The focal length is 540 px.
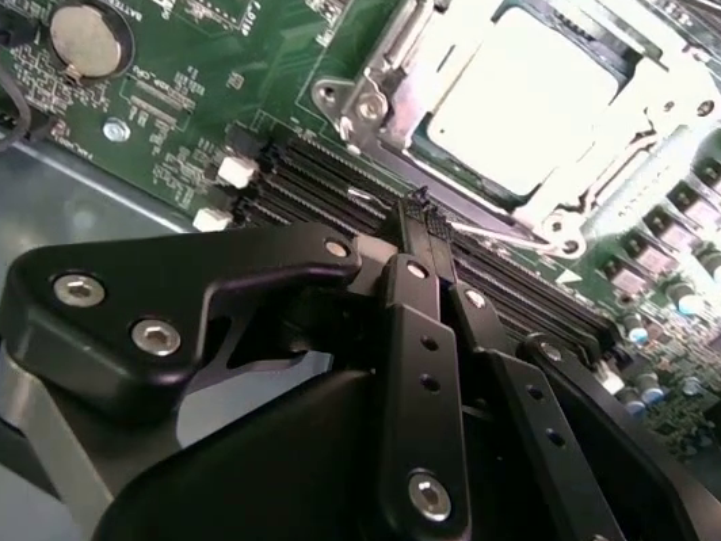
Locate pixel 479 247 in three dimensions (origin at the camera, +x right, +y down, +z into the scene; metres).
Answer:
(0.040, -0.008, 0.181)

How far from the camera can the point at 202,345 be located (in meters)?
0.075

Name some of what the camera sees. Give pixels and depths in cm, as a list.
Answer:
- cover [397,49]: 14.4 cm
- thin bright lever [489,231]: 17.8 cm
- chip [538,83]: 14.4 cm

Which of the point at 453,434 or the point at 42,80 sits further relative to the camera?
the point at 42,80

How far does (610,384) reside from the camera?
187mm

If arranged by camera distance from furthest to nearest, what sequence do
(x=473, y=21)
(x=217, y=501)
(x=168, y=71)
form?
(x=168, y=71), (x=473, y=21), (x=217, y=501)

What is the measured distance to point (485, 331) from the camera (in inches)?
4.48

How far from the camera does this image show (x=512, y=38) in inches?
5.47

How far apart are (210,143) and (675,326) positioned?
6.95 inches

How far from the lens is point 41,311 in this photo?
67mm

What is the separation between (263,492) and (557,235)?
0.449 ft

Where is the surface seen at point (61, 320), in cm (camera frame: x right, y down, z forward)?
(-3.7, 0.6, 6.7)

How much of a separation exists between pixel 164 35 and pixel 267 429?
0.129m

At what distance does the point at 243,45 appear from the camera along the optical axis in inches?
6.06

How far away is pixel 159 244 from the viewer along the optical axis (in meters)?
0.088

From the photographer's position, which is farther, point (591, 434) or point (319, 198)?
point (319, 198)

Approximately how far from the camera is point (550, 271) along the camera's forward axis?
0.186 meters

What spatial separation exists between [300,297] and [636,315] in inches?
5.61
